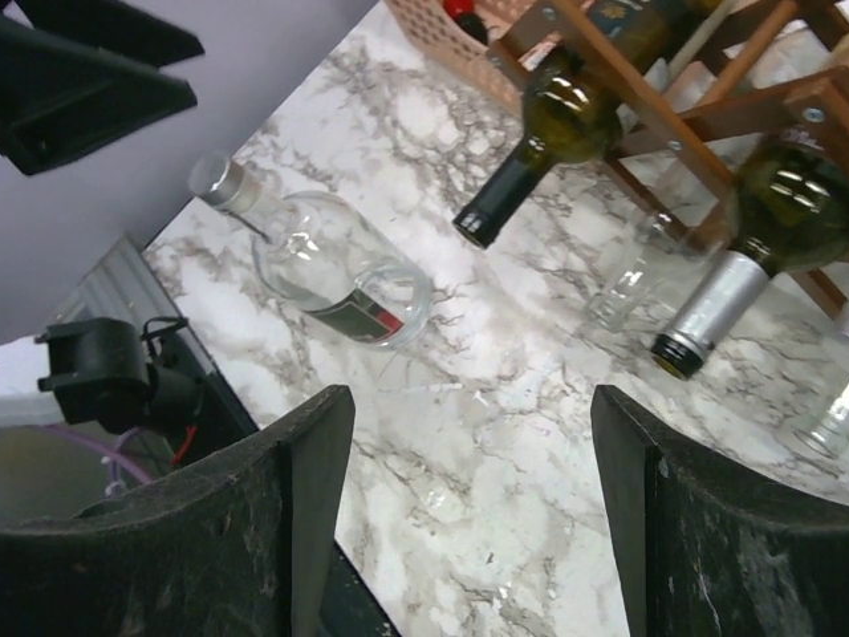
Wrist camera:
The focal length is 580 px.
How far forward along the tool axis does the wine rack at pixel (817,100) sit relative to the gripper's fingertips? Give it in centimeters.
Around 14.0 centimeters forward.

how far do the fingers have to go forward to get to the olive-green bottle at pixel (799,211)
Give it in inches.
The olive-green bottle at pixel (799,211) is 5.7 inches ahead.

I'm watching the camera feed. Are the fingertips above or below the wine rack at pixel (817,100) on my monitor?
The fingertips appear below the wine rack at pixel (817,100) in the picture.

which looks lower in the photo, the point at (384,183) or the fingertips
The fingertips are lower in the photo.

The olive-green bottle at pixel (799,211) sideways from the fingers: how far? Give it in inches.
Close to 6.2 inches to the right.

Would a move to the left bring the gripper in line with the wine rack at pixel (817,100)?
Nope.

